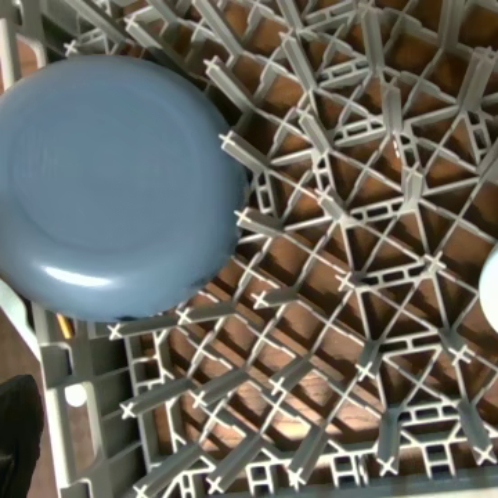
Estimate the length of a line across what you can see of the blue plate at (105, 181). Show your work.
Actual span ≈ 18.5 cm
Edge pixels: (60, 63), (149, 314)
Span in pixels = √((149 - 60)² + (314 - 63)²) = 266 px
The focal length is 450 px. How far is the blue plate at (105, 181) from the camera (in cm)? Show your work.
Depth = focal length · actual span / span in pixels = 450 · 18.5 / 266 = 31.3 cm
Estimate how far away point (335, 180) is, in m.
0.354
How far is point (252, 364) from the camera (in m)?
0.364
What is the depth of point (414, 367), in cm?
32.9
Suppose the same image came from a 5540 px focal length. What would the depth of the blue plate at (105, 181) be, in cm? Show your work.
Depth = focal length · actual span / span in pixels = 5540 · 18.5 / 266 = 385.3 cm
